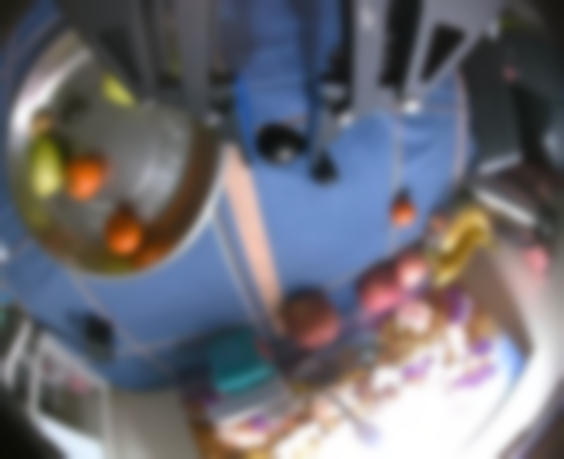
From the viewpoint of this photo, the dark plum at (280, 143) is 11.4 cm away.
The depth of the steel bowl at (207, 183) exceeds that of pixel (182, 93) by 9.9 cm.
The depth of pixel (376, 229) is 29.4 cm.
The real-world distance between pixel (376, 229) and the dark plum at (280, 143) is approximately 23.3 cm.
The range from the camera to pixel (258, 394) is 20.3 cm.
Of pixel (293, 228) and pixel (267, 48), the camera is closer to pixel (267, 48).
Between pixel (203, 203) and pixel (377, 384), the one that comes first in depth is pixel (203, 203).
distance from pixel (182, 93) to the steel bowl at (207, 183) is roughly 10.3 cm
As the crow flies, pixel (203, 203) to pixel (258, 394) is 24.0 cm.
